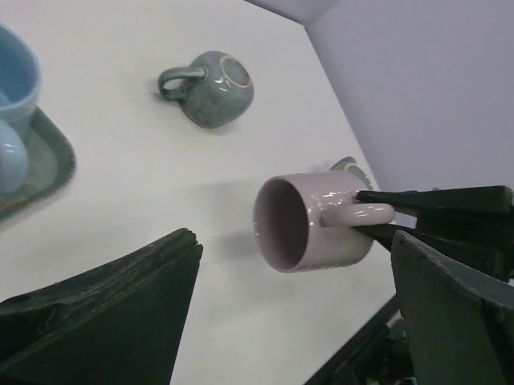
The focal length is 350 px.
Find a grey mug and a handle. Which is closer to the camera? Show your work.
Grey mug: pixel (213, 92), depth ≈ 44.9 cm
Handle: pixel (0, 172), depth ≈ 25.2 cm
Depths: 25.2 < 44.9
Answer: handle
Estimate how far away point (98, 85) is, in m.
0.408
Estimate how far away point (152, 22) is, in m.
0.513
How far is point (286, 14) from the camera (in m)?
0.861
